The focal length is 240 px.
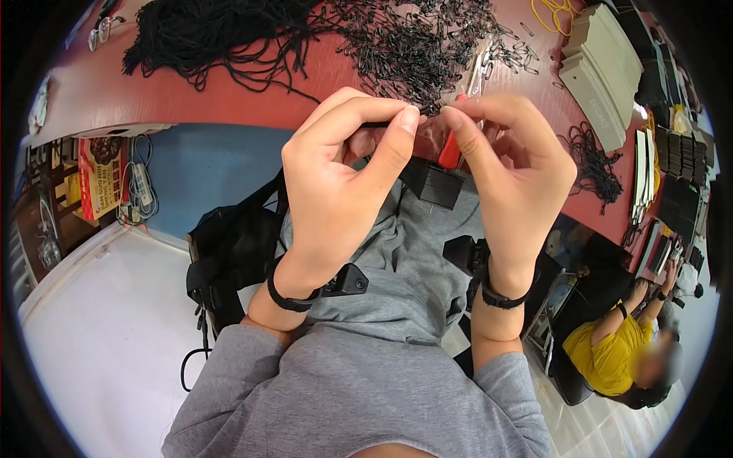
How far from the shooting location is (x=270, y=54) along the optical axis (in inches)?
5.17

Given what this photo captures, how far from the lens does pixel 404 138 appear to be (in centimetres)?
11.6

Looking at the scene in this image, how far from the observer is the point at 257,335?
231 millimetres

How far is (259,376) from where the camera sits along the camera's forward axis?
0.19 meters

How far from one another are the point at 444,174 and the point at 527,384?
0.27m

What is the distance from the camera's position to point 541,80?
0.14 m

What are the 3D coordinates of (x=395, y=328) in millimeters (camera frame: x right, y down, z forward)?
(37, 128, 303)

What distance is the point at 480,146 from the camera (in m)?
0.12

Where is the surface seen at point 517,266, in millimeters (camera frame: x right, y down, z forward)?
(106, 22, 141)

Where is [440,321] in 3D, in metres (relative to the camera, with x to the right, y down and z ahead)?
(0.138, 0.165, 0.412)

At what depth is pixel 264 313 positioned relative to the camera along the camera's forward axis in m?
0.25

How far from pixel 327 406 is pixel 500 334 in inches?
9.04

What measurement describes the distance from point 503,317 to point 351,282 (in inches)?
7.79

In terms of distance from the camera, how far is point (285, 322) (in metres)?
0.27

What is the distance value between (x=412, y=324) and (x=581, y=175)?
303mm

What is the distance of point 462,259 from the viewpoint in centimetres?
21.6
